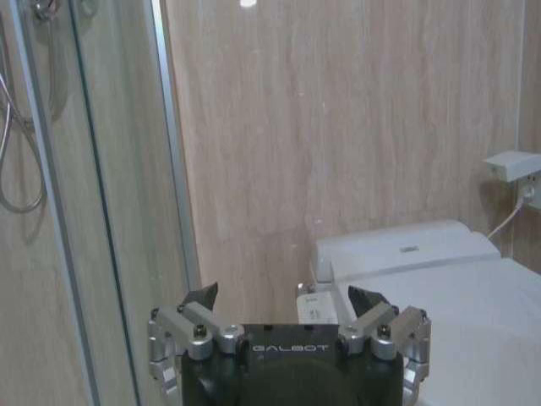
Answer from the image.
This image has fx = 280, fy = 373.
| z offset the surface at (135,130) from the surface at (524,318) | 29.3 centimetres |
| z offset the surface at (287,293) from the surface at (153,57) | 13.8 centimetres |
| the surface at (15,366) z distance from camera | 92.0 centimetres |
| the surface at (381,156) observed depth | 86.2 centimetres |
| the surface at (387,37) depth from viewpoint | 81.5 centimetres |
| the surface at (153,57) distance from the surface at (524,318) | 95.8 centimetres |
